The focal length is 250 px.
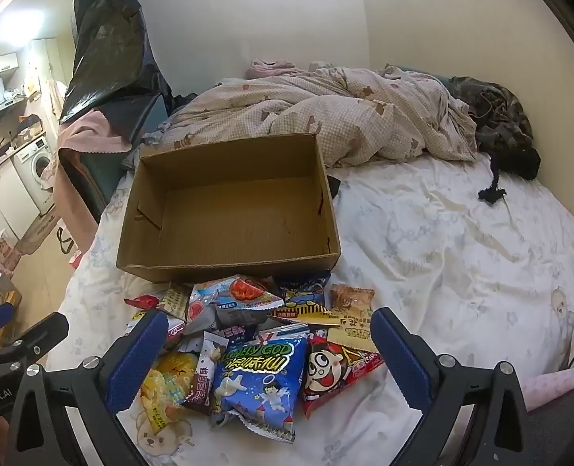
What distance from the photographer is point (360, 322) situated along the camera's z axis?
0.241m

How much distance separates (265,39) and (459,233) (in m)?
1.687

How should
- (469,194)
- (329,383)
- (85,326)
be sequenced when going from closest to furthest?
(329,383), (85,326), (469,194)

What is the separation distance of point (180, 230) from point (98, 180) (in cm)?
40.4

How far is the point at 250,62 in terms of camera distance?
137.7 cm

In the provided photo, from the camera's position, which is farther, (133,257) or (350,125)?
(350,125)

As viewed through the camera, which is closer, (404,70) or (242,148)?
(242,148)

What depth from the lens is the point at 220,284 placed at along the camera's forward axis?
24.8cm

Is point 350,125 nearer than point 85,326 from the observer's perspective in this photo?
No

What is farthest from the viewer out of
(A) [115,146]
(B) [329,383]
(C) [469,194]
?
(A) [115,146]

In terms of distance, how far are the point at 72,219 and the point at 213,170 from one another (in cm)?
57.8

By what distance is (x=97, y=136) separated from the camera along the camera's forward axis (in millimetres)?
481

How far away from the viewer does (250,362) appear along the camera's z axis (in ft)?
0.650

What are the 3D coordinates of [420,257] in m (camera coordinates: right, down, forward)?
(0.194, 0.034, 0.318)

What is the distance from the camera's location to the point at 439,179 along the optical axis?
498 millimetres

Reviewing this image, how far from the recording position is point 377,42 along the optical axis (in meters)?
1.304

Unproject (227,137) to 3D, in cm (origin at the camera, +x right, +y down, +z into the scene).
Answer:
(-15.5, -25.8, 60.9)

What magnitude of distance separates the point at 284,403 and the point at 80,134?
0.739 meters

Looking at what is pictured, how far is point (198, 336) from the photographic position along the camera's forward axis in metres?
0.229

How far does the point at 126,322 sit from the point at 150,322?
0.917 ft

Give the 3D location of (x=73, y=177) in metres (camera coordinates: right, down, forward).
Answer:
(-0.567, -0.158, 0.457)

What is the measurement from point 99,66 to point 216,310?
1096 millimetres

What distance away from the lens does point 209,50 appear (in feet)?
4.160
